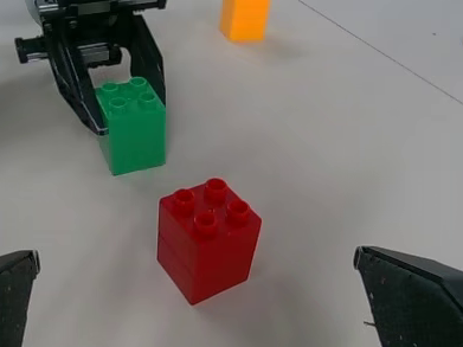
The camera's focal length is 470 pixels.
true length of the small green plastic studded block: 48 millimeters
the small green plastic studded block_width: 30 millimeters
farther object (the red cube | the small green plastic studded block): the small green plastic studded block
